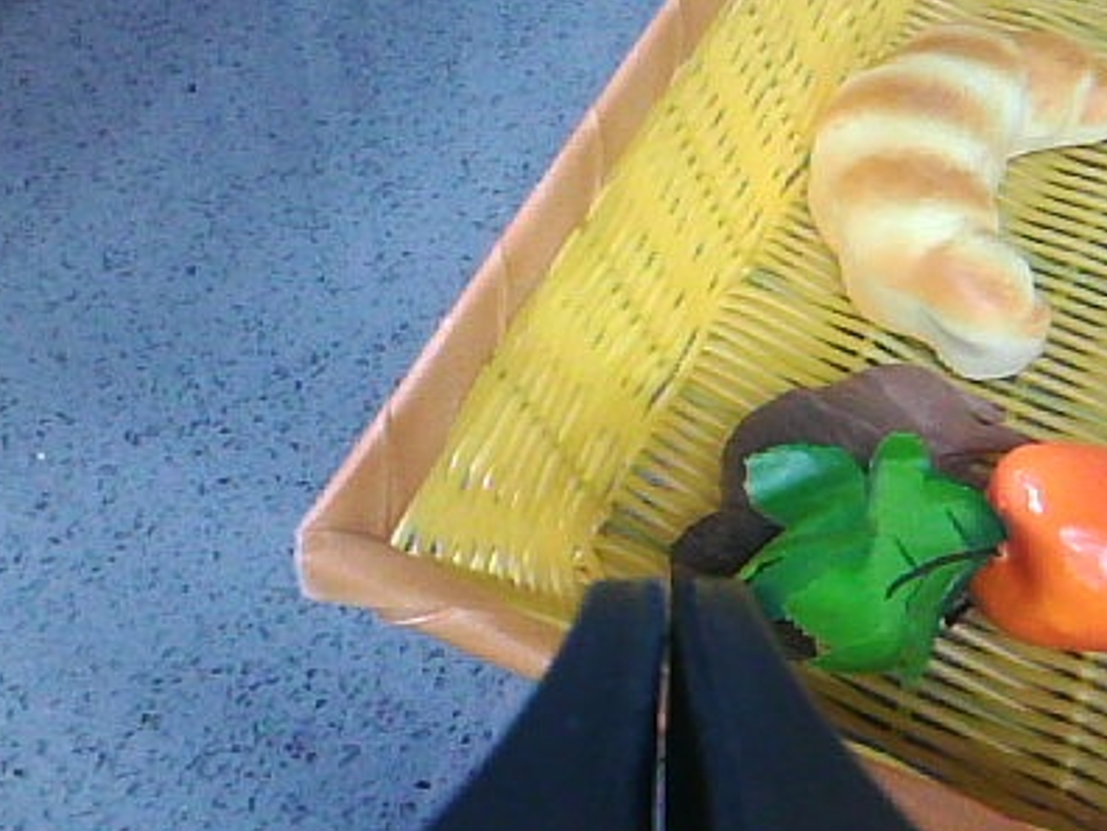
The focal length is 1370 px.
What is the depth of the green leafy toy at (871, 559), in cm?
25.5
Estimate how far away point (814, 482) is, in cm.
27.5
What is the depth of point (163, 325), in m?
0.359
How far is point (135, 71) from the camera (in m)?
0.412
